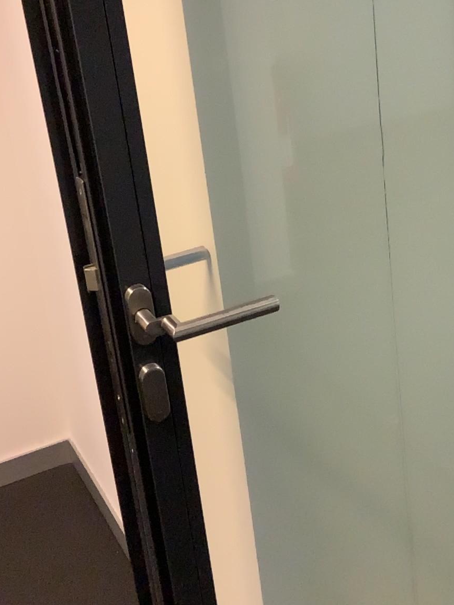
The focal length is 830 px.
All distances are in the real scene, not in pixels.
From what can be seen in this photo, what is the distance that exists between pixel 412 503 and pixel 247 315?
662mm

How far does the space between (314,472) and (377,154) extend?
0.49 meters

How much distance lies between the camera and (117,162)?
90 centimetres

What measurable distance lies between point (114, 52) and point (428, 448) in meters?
0.86

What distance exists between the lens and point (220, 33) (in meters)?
1.03

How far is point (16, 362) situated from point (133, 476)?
1579 millimetres

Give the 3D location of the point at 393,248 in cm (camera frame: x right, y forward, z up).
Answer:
(25, 125, 8)

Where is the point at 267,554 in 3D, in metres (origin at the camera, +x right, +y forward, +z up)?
(0.06, 1.32, -0.38)

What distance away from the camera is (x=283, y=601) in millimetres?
1362

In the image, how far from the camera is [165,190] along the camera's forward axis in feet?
3.87

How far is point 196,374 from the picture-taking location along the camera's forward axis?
1187 mm

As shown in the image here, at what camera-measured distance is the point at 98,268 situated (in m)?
0.95

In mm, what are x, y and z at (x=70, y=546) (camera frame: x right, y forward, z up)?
(-416, 2304, -649)

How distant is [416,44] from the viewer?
1155mm

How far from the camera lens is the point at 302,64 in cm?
109

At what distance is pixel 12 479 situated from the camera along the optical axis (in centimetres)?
263

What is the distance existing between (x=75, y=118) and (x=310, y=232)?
1.38 feet
